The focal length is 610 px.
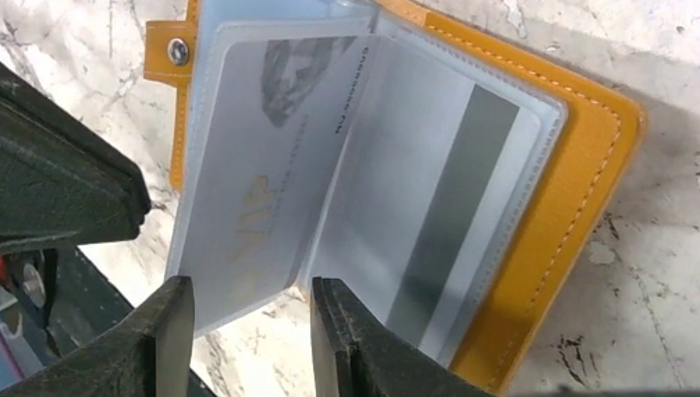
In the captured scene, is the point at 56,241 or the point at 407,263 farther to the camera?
the point at 407,263

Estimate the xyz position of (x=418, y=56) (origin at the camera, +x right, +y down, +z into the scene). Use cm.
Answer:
(1.6, -3.5, 15.3)

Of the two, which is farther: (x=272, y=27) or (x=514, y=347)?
(x=514, y=347)

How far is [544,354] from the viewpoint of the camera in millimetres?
161

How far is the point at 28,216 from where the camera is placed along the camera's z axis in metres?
0.124

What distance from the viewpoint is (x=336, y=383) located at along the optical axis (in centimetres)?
9.9

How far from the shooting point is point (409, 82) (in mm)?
156

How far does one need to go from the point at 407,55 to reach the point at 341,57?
0.65 inches

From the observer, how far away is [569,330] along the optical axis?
0.155m

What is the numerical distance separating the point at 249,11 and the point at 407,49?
5.4cm

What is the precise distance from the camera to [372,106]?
166 mm

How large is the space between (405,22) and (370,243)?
0.199ft

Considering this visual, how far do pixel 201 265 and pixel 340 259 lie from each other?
4.8 cm

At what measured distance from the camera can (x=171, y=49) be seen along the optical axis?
0.652 feet

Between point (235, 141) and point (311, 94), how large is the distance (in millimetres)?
24

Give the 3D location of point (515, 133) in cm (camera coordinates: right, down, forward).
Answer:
(3.6, -1.4, 13.9)

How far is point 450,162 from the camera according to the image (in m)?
0.152

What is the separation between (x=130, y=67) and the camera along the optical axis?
0.850ft

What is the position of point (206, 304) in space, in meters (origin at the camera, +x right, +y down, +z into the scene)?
(-0.040, 0.029, 0.164)

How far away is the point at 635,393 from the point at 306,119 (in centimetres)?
12.5

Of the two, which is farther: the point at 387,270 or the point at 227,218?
the point at 387,270

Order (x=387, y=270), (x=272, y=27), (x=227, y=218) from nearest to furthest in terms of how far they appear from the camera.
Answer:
(x=272, y=27)
(x=227, y=218)
(x=387, y=270)

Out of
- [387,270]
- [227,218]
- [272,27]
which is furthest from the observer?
[387,270]
